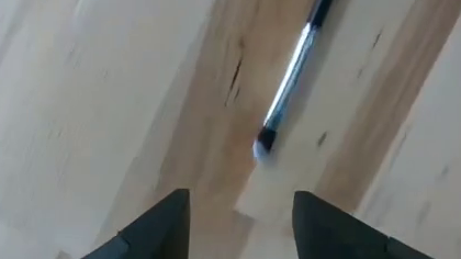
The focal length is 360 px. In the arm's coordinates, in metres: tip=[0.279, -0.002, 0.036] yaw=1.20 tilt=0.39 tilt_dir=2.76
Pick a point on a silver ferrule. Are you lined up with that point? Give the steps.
Silver ferrule: pixel (274, 115)
Spot straight below the gripper: (240, 197)
Offset right in the image ~ 0.014 m
Offset up in the image ~ 0.033 m
Image right, in the arm's axes = (cos(yaw), sin(yaw)) = (cos(1.20), sin(1.20)) = (0.362, 0.932)
Image up, in the arm's axes = (-sin(yaw), cos(yaw)) = (-0.932, 0.362)
Move = offset right * image right + offset up * image up = 0.014 * (0.362, 0.932) + 0.033 * (-0.932, 0.362) = (-0.026, 0.025) m
New position = tip + move = (0.279, -0.002) + (-0.026, 0.025) = (0.253, 0.023) m
Length of the move = sqrt((-0.026)**2 + 0.025**2) = 0.036 m
Lined up (within 0.02 m)? 0.036 >= 0.02, so no
